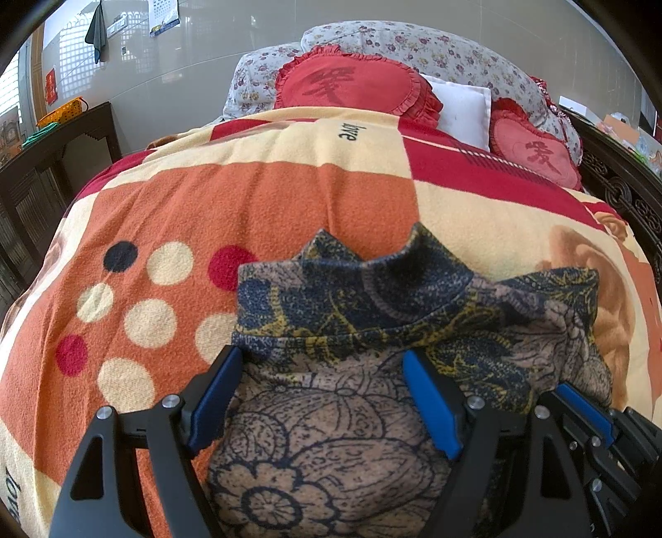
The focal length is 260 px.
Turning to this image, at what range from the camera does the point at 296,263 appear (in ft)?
0.353

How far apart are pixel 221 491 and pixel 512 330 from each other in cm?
14.9

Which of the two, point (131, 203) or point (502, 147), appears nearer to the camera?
point (131, 203)

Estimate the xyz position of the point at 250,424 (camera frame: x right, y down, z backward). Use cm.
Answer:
(-2.9, 5.9, -9.2)

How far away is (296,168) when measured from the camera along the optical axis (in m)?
0.169

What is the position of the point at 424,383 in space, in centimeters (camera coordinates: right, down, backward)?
(3.9, 3.8, -8.4)

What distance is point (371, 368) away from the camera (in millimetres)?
108

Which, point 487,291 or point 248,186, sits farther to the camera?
point 248,186

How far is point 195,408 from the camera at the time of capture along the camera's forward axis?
0.220ft

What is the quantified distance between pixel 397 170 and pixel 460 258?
8.7 cm

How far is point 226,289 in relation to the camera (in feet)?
0.434

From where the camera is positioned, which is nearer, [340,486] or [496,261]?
[340,486]

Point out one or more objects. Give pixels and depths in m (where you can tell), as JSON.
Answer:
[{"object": "small patterned garment", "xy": [331, 414], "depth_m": 0.092}, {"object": "white pillow", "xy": [459, 108], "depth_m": 0.458}, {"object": "dark wooden cabinet", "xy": [50, 174]}, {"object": "blanket", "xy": [248, 215], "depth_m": 0.148}, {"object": "orange basket", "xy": [62, 112]}]

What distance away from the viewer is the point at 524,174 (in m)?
0.216

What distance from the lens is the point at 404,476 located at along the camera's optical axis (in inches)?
2.87

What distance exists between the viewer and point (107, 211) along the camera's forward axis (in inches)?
6.51

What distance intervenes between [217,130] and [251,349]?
0.316 m

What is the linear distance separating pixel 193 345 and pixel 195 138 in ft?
0.970
